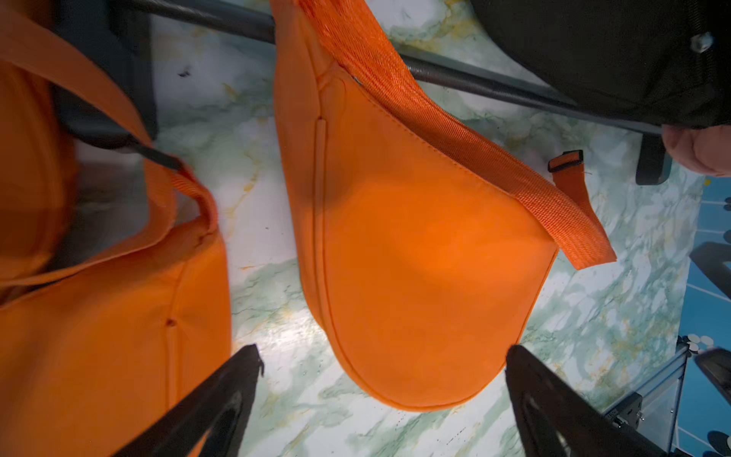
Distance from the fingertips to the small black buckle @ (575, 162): 28.1 cm.
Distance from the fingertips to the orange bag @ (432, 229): 9.0 cm.
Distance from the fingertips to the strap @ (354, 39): 15.3 cm.
